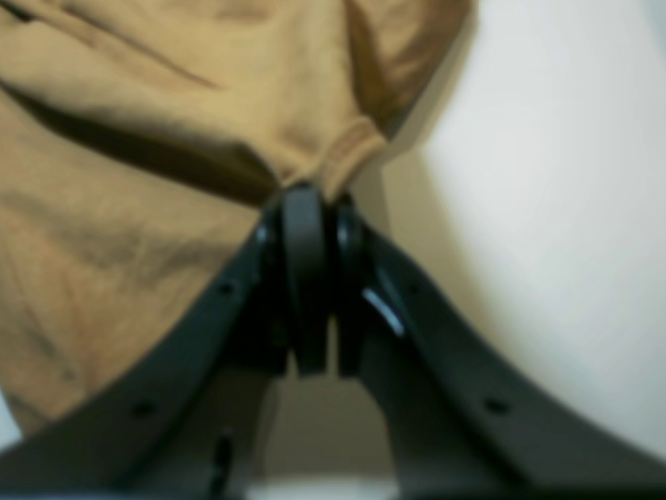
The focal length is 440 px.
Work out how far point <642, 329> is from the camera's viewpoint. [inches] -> Roughly 6.8in.
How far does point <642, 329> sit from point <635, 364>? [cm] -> Estimated: 1.4cm.
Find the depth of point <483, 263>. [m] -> Around 0.187m.
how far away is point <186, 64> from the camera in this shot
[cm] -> 18.4cm, roughly.
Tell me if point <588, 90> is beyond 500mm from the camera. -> No.
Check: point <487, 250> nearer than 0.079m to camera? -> No.
